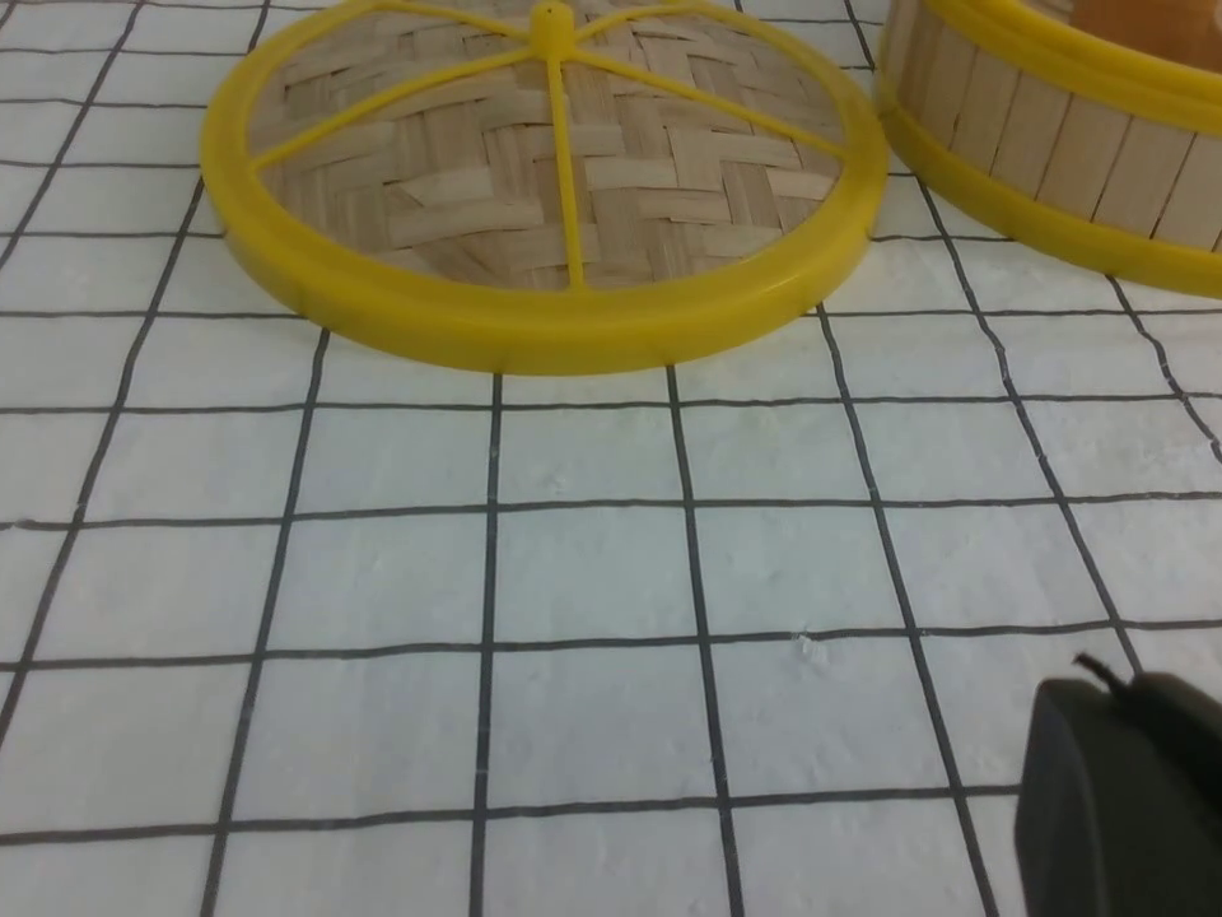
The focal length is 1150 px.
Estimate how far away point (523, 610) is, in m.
0.259
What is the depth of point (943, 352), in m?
0.334
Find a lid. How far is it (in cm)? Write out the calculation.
Pixel: (541, 191)
Opposite edges: (210, 187), (884, 187)
Size in the image = 884 - 210 = 674 px
Real size ≈ 20.4 cm
Depth = focal length × real size / size in the image = 1150 × 20.4 / 674 = 34.8 cm
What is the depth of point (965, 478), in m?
0.298
